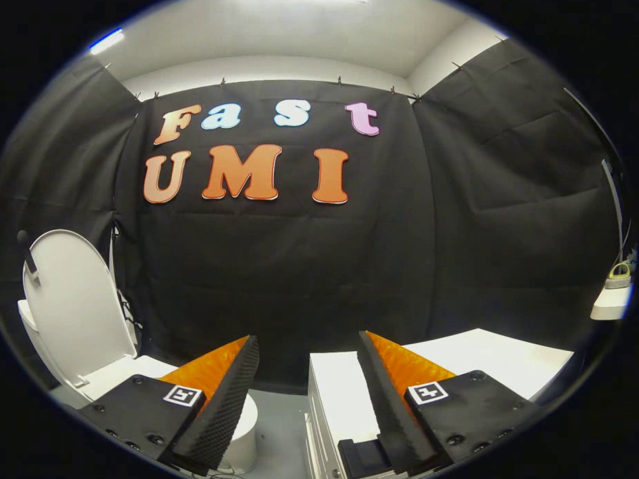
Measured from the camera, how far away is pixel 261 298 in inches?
26.95

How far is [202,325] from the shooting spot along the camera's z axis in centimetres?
67.2

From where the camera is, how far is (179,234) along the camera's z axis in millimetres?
687

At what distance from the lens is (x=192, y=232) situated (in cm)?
69.0

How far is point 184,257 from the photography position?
0.684 meters

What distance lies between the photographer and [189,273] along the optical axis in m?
0.682

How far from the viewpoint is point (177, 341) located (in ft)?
2.177

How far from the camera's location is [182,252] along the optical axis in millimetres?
684

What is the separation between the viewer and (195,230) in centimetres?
69.1
